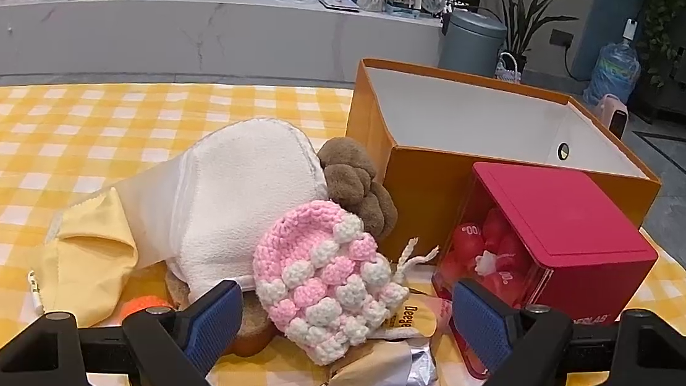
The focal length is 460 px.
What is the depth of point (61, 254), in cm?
30.0
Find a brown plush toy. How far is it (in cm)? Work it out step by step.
Location: (350, 171)
Edges: (330, 139), (381, 237)
Apparent size = sqrt((381 - 330)^2 + (237 - 139)^2) = 110 px
True size: about 7.9 cm
Depth = focal length * true size / apparent size = 460 * 7.9 / 110 = 33.0 cm
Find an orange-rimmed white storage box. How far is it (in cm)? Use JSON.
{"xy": [425, 124], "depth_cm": 55.6}
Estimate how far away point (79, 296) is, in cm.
27.8
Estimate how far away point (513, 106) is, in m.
0.552
